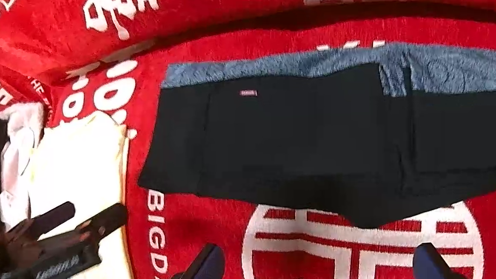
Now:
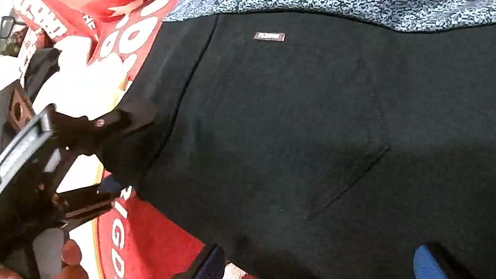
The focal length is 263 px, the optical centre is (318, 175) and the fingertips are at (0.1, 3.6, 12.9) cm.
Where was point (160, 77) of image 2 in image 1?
[181, 127]
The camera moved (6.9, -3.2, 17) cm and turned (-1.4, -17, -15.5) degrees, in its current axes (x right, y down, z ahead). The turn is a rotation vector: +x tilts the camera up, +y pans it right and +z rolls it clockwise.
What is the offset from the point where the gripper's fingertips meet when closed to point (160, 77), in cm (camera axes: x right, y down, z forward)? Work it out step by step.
Same point in image 1: (181, 127)
Lens distortion: too large to triangulate
Estimated depth: about 17.8 cm
Right of the camera: about -13.1 cm
Down from the camera: about -8.1 cm
From the fingertips = (right, down, depth) - fingertips = (-13.1, -8.1, 17.8) - (0.1, 3.6, 12.9) = (-13.2, -11.7, 4.9) cm
Would closing now pinch that exact spot? no
